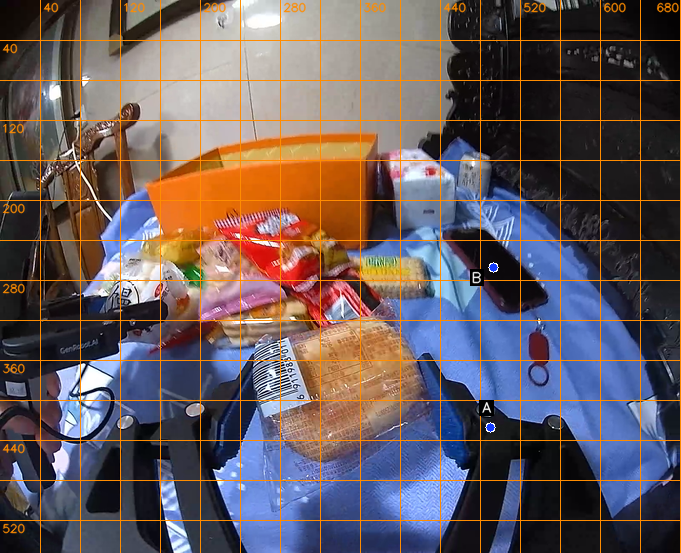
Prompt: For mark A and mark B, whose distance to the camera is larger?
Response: Mark B, I'd say.

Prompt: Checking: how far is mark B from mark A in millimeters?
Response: That's roughly 265 millimeters.

